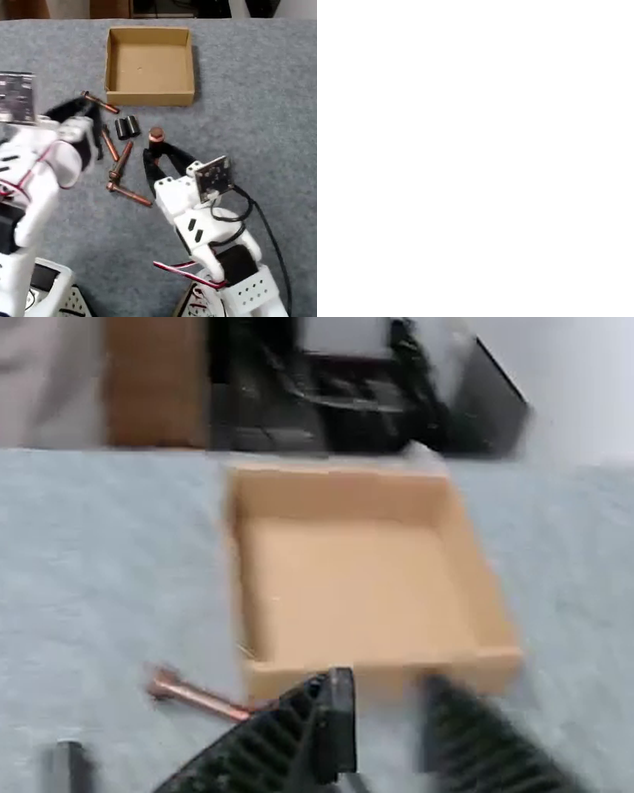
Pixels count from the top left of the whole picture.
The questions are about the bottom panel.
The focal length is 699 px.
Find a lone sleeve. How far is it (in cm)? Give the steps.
Pixel: (65, 781)
Edges: (42, 784), (93, 784)
Span in pixels = 93 - 42 = 51 px
Physical span ≈ 2.3 cm
Depth = focal length * physical span / span in pixels = 699 * 2.3 / 51 = 31.5 cm
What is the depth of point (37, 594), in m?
0.412
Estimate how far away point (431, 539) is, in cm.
48.7
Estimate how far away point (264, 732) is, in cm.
11.3
